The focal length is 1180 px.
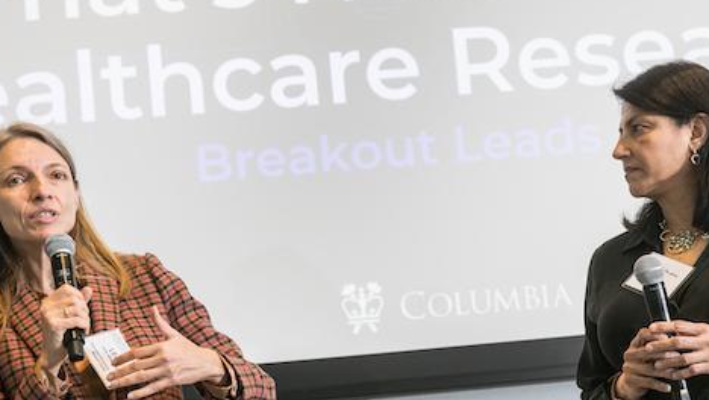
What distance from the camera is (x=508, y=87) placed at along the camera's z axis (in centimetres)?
388

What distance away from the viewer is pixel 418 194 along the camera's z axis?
3.87 m

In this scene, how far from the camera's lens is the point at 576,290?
3.84 meters

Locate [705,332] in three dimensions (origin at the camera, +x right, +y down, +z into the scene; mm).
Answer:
(599, 227, 1978)

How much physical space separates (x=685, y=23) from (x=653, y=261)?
6.73 feet

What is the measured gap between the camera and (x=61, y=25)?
12.8 ft

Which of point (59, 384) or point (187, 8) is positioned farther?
point (187, 8)

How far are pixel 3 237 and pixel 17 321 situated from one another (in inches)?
8.7

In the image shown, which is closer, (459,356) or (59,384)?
(59,384)

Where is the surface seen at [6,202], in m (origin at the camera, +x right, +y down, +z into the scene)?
(-0.64, 0.00, 2.23)

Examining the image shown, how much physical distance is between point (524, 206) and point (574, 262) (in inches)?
9.8

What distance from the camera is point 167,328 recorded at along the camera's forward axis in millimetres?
2123

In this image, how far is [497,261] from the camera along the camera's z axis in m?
3.84

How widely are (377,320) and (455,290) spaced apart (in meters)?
0.27

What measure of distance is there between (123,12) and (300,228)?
36.1 inches

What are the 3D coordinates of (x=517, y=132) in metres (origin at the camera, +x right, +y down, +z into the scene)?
(0.54, -0.22, 3.88)

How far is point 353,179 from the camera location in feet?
12.7

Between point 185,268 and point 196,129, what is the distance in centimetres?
45

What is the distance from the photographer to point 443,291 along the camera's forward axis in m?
3.84

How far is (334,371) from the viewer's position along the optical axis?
12.5ft

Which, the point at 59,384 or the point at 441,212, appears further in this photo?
the point at 441,212
